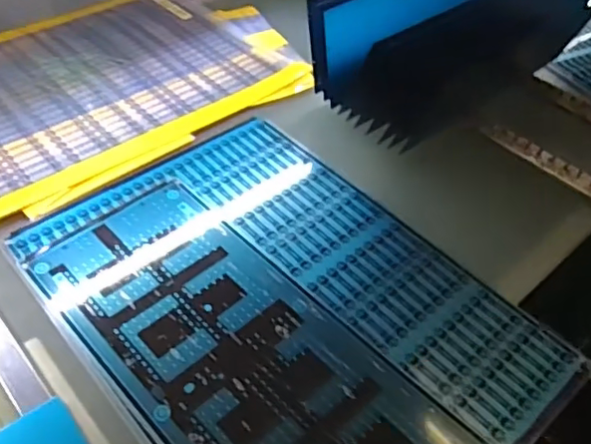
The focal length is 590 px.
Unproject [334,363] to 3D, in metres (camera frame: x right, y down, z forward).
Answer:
(0.037, 0.139, 0.588)

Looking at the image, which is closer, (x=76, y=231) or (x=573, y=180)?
(x=76, y=231)

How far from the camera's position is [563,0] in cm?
93.6

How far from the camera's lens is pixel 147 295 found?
61.9cm

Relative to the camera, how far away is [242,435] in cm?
52.9

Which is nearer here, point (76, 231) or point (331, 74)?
point (76, 231)

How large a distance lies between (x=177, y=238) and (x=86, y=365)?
1.554ft

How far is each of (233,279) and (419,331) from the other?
0.205 m

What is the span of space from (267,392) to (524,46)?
2.179 ft

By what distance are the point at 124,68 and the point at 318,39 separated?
0.313 m

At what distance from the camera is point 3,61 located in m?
0.873

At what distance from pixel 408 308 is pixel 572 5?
61.2cm

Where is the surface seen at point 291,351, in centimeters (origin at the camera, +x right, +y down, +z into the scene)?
(-0.5, 13.0, 59.3)

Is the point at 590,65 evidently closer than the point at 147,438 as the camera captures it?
No

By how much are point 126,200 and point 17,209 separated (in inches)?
5.03

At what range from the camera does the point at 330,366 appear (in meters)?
0.586

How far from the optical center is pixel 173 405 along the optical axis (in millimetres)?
542

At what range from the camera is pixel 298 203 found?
0.736 metres

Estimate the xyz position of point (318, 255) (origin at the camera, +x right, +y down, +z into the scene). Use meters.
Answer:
(0.025, 0.039, 0.686)

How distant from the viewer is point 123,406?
53.5 centimetres

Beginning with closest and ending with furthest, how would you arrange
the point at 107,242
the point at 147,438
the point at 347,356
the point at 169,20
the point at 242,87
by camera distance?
the point at 147,438 → the point at 347,356 → the point at 107,242 → the point at 242,87 → the point at 169,20

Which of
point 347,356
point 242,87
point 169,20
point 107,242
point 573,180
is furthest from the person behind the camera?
point 169,20

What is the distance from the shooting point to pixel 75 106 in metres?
0.817
